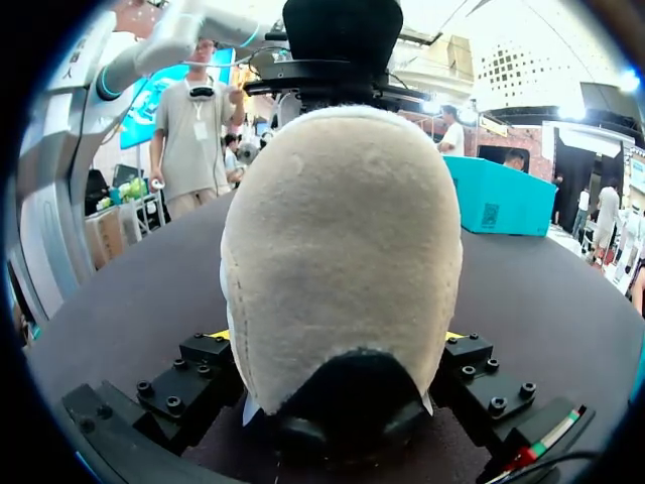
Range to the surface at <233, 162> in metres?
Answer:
2.138
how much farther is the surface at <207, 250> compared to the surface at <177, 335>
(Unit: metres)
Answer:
0.135
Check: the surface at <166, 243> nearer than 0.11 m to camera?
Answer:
No
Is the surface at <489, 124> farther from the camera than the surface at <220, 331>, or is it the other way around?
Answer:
surface at <489, 124>
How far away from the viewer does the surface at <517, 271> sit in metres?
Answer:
0.210
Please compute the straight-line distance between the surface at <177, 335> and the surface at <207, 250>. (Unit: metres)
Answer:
0.159
